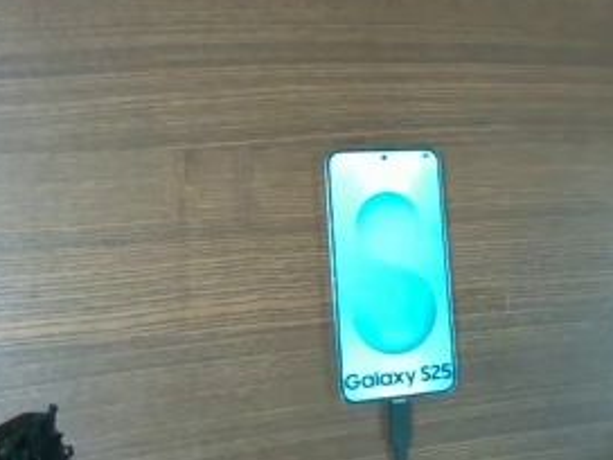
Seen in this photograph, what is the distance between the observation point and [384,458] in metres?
0.43

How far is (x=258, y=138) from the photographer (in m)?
0.43

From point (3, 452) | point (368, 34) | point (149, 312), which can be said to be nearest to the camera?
point (3, 452)

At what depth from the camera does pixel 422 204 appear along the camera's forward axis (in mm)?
436

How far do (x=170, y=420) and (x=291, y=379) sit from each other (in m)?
0.07

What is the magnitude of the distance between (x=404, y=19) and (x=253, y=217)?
0.514 ft

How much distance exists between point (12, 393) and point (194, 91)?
18.6 cm

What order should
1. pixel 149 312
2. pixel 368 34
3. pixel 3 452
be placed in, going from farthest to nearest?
pixel 368 34
pixel 149 312
pixel 3 452

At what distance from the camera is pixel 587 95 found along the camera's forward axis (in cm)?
46.8

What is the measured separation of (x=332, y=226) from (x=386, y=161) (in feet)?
0.17

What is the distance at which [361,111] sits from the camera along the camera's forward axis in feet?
1.46

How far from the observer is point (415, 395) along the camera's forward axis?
43.3cm

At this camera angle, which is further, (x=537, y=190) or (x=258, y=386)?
(x=537, y=190)

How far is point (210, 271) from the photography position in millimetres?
423

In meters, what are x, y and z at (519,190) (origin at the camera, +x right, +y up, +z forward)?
(0.137, 0.025, 0.454)

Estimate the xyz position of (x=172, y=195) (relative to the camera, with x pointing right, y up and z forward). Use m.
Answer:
(-0.072, 0.020, 0.423)

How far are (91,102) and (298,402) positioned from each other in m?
0.20

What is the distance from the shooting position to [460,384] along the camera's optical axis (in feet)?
1.44

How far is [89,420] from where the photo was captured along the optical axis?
408mm

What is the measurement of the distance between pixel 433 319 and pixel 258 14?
20.9cm

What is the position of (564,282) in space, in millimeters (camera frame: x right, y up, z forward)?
(167, -34, 455)

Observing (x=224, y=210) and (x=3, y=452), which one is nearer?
(x=3, y=452)

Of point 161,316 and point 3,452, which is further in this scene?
point 161,316
